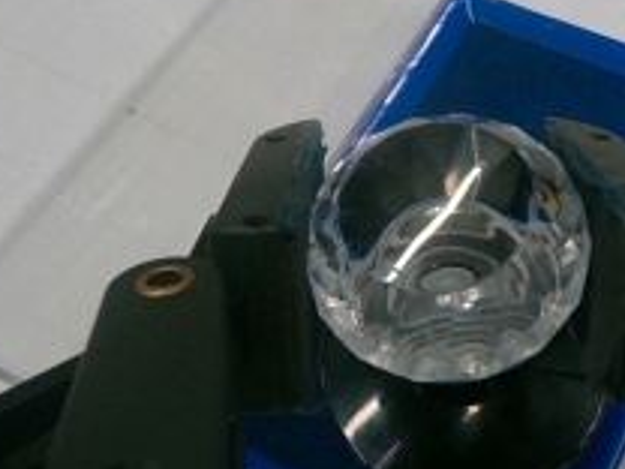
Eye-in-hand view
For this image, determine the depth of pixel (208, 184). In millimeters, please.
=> The depth is 178 mm.
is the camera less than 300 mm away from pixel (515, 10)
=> Yes.
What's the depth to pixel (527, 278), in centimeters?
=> I'd estimate 9.1 cm.
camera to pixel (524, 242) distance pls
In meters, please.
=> Around 0.093 m.
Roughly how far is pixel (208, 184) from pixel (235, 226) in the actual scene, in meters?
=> Estimated: 0.097 m.
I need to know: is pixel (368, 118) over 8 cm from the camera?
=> Yes.
